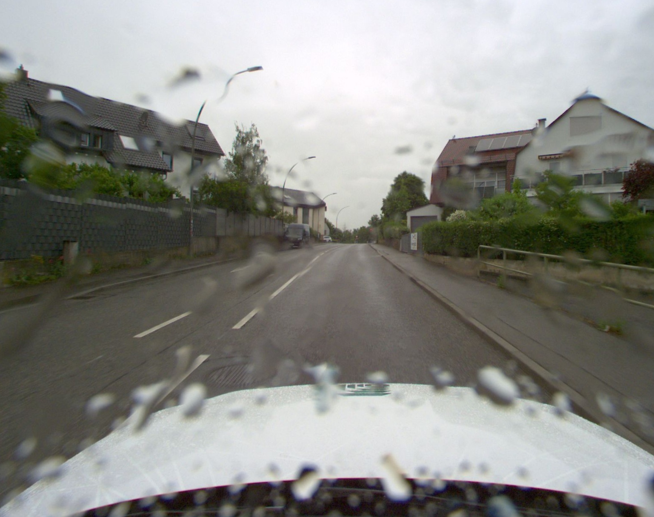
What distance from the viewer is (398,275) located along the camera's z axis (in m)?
14.7

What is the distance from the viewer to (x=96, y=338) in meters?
6.47

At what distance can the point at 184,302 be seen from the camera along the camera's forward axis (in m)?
9.57

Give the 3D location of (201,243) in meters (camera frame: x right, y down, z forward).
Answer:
(-6.96, -0.87, 23.60)

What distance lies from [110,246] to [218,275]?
3.96 metres

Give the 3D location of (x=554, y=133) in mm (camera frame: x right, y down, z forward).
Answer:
(16575, -8936, 28408)

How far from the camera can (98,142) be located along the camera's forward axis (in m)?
27.0

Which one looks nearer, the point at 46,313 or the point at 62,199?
the point at 46,313

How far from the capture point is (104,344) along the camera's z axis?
6.12 metres

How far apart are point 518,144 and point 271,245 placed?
2437 centimetres

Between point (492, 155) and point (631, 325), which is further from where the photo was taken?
point (492, 155)

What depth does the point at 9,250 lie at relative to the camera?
36.5 ft

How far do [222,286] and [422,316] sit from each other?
273 inches

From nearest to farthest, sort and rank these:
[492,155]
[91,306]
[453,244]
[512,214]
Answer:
[91,306] → [512,214] → [453,244] → [492,155]

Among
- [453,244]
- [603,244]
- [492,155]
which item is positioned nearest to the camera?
[603,244]

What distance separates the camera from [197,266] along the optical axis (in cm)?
1855

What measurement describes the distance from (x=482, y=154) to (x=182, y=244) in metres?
26.0

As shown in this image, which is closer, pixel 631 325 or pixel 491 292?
pixel 631 325

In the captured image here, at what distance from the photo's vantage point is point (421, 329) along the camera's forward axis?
6455 millimetres

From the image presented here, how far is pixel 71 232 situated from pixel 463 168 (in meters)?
29.8

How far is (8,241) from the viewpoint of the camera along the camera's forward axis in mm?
11022

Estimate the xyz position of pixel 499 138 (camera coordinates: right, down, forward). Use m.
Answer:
(15.56, -10.63, 35.41)

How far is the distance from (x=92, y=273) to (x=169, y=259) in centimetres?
575
